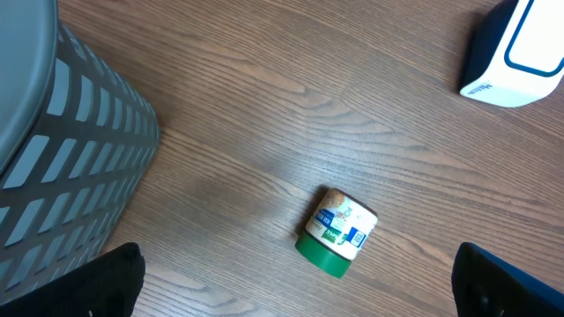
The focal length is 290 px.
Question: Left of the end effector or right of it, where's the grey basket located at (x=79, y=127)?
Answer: Left.

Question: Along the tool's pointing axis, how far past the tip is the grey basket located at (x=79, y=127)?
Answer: ~0.073 m.

